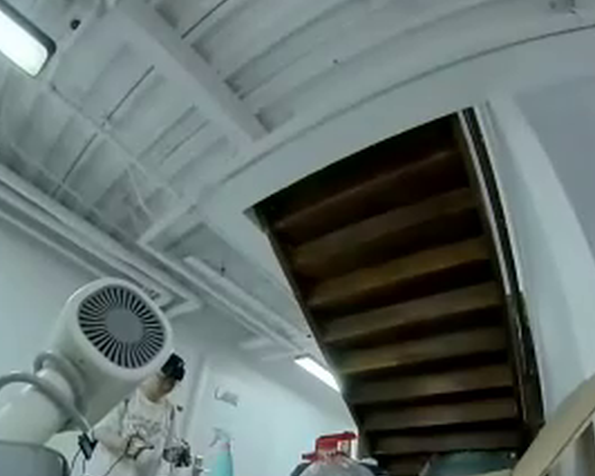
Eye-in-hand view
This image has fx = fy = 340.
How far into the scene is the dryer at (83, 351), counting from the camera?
0.164 meters
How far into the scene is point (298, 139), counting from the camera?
1.700 meters
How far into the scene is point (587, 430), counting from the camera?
0.495 meters
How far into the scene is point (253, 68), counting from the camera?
1.746 meters
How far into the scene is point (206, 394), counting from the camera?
2.790 meters
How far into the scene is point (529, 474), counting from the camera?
0.344 meters
